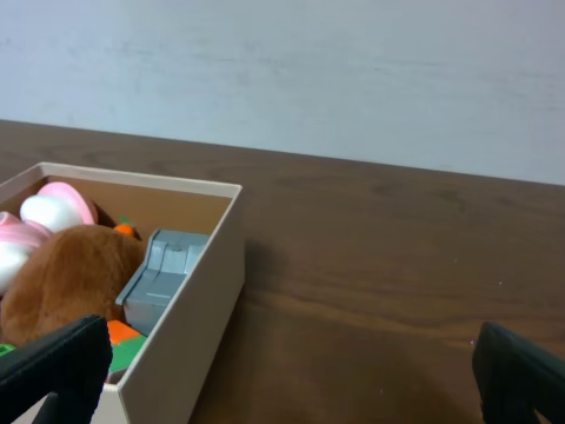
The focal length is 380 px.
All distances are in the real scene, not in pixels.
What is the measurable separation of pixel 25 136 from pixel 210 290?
1.935 ft

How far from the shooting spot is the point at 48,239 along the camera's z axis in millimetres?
259

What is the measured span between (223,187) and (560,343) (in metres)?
0.304

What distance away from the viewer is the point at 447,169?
0.581 m

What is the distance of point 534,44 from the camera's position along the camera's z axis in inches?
18.77

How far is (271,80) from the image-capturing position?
1.855 feet

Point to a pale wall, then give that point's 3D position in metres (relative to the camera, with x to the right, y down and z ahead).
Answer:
(385, 71), at (0.143, -0.195, 0.527)

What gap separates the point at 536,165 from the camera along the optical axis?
0.550 meters

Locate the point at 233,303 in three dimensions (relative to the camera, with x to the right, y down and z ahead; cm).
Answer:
(-4.1, 7.7, 32.5)

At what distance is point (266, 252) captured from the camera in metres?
0.402

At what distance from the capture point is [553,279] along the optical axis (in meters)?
0.377

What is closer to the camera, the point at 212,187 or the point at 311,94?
the point at 212,187

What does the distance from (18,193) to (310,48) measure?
39.9 centimetres

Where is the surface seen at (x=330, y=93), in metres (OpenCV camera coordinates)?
(0.070, -0.173, 0.556)

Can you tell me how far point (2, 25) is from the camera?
619 millimetres

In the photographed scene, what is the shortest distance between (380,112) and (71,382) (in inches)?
21.33

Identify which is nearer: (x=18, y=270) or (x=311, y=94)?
(x=18, y=270)
